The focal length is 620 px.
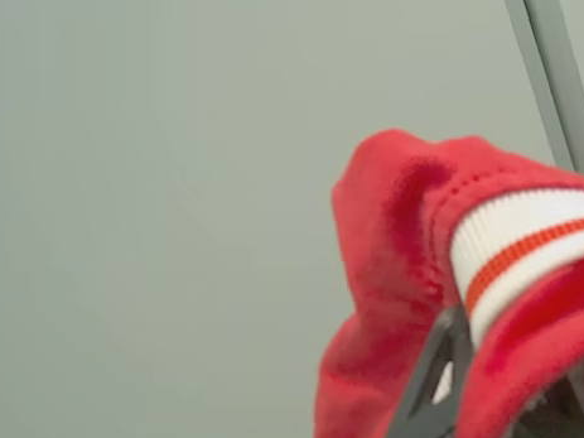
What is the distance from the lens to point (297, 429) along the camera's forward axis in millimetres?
556

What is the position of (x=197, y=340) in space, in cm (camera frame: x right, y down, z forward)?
(-7.3, 9.8, 52.5)

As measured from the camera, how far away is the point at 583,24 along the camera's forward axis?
694mm

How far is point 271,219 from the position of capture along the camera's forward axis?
1.802 ft

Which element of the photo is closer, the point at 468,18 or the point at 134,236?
the point at 134,236

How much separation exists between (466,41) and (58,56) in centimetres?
36.8

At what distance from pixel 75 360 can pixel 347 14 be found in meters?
0.362

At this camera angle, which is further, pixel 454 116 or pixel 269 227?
pixel 454 116

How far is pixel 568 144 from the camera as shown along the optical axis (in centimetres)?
69.4

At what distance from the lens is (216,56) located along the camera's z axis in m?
0.531

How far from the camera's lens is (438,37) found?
617 mm

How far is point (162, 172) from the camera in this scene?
20.30 inches

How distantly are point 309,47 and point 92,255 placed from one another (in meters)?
0.245

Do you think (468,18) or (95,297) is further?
(468,18)

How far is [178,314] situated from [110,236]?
7.7 centimetres

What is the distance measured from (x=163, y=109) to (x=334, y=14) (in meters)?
0.173

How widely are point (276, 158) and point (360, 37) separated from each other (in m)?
0.139

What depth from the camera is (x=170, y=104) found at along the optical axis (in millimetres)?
519

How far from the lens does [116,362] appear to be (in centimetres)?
50.3

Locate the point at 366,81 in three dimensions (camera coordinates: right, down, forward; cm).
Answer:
(7.0, -12.7, 58.6)

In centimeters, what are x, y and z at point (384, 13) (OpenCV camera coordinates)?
(8.7, -19.2, 59.2)
